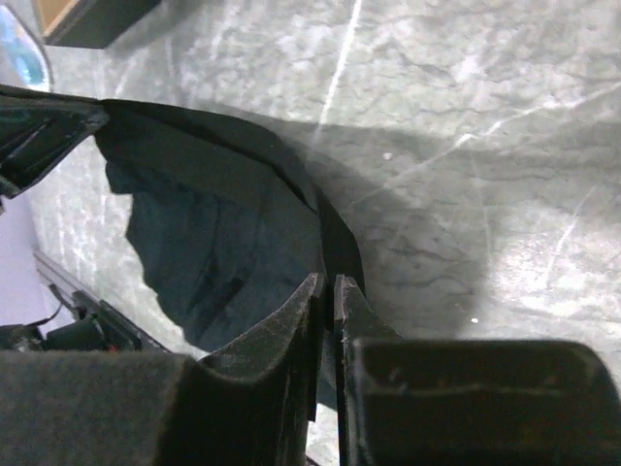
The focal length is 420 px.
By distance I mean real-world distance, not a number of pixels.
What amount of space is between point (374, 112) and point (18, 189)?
245 mm

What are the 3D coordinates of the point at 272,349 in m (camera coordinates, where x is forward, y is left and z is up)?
(0.083, 0.007, -0.022)

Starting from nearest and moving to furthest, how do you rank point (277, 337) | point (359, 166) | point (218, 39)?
1. point (277, 337)
2. point (359, 166)
3. point (218, 39)

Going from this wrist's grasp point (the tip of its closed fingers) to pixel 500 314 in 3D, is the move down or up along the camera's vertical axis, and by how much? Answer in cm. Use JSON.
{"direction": "down", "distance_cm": 2.1}

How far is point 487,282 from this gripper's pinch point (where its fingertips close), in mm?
91

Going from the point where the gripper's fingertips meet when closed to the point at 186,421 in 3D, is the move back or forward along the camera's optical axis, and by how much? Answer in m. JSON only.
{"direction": "back", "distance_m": 0.114}

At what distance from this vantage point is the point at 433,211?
20.8 centimetres

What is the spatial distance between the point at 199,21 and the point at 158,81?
7.8 cm

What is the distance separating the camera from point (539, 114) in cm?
16.3

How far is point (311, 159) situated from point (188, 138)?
0.10m

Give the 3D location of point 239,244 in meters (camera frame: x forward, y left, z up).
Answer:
(0.328, 0.054, -0.008)

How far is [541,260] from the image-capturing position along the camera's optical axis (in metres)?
0.18

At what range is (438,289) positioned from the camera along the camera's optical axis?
21.7 centimetres

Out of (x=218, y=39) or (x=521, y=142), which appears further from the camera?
(x=218, y=39)

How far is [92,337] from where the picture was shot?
581 millimetres

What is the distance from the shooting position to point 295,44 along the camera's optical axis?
24.6cm

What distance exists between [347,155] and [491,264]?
9.9 centimetres

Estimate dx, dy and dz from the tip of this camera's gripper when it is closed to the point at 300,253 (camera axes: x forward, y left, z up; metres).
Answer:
(0.112, 0.014, 0.005)

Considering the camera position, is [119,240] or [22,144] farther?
[119,240]

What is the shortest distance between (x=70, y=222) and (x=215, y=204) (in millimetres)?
386

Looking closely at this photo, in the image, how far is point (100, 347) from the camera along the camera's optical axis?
582 millimetres

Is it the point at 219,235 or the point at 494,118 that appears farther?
the point at 219,235

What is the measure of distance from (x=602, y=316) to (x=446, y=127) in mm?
106

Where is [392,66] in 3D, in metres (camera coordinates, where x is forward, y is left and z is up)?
(0.205, -0.041, 0.082)

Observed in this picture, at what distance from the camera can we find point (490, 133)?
179 mm

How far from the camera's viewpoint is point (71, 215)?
60.7cm

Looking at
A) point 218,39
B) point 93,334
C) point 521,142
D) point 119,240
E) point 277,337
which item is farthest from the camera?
point 93,334
